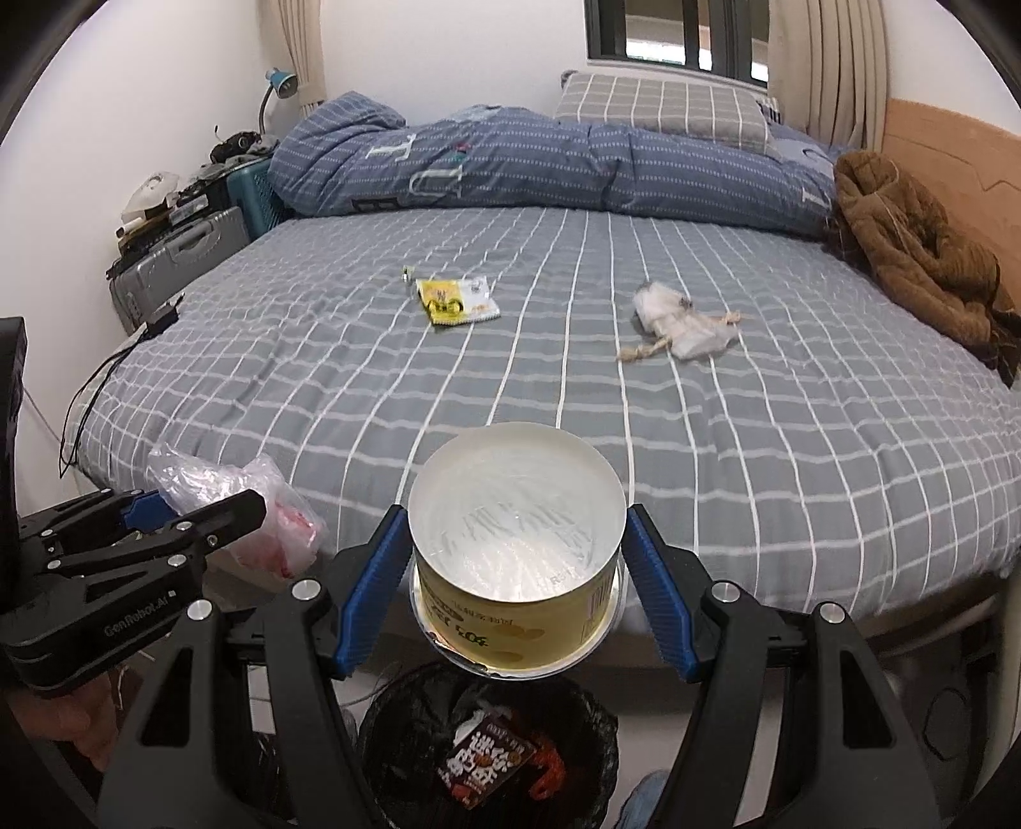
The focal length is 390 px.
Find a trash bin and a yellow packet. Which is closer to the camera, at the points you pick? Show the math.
Trash bin: pixel (406, 738), depth ≈ 35.5 cm
Yellow packet: pixel (452, 300), depth ≈ 43.5 cm
Compare the depths: 35.5 < 43.5
Closer: trash bin
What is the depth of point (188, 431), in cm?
29.7
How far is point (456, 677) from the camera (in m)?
0.395
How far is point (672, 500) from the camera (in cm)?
23.1
